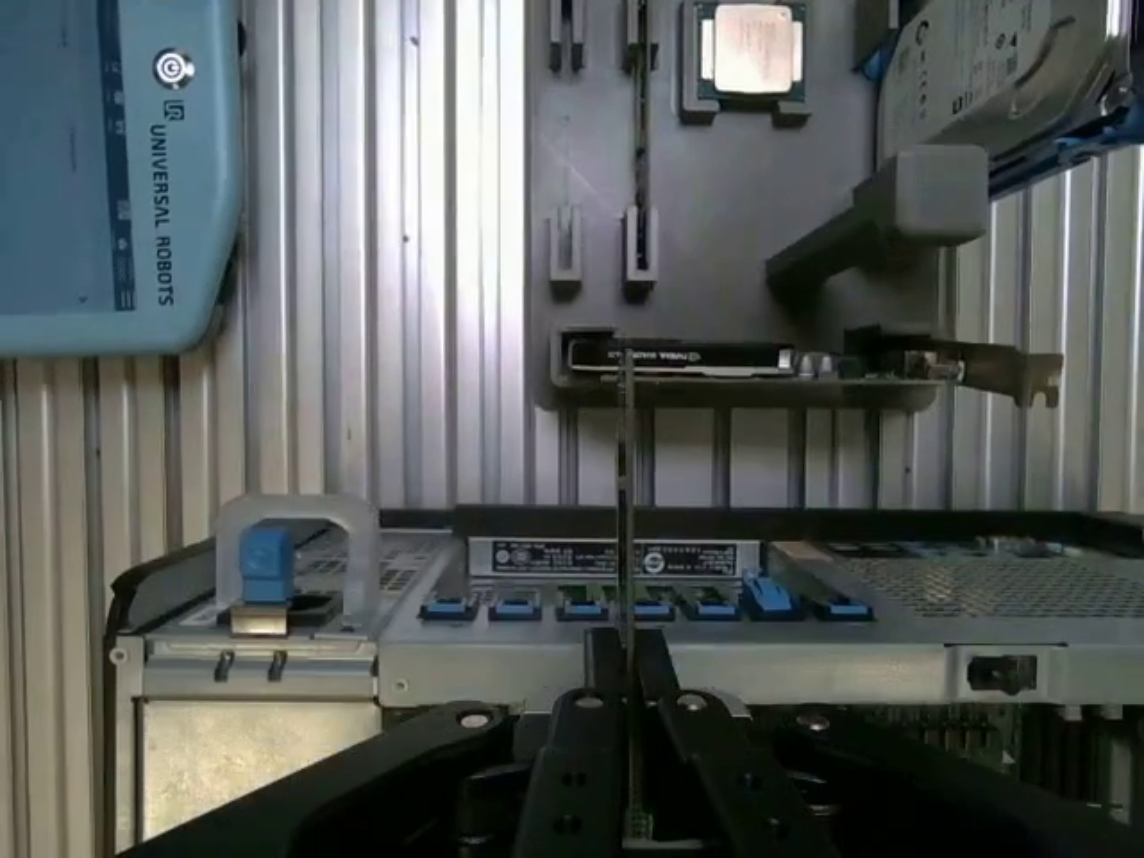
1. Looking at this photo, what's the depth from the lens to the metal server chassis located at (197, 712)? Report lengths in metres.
about 0.190 metres
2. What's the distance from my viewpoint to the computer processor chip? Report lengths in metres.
about 0.334 metres
